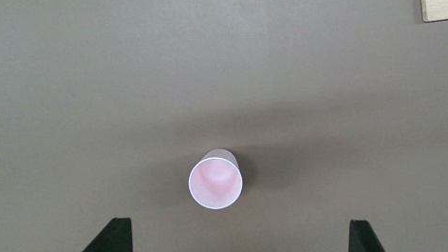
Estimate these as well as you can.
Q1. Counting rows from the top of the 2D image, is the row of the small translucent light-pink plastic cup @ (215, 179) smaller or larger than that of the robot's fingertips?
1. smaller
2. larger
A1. 1

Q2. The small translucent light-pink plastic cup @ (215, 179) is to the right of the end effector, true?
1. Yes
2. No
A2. 2

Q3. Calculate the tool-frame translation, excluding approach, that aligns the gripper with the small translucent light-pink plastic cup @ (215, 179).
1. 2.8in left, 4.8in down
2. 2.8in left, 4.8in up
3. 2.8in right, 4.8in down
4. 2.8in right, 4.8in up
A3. 1

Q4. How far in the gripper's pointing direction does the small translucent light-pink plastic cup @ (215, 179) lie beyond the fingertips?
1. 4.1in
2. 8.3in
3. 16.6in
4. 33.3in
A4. 3

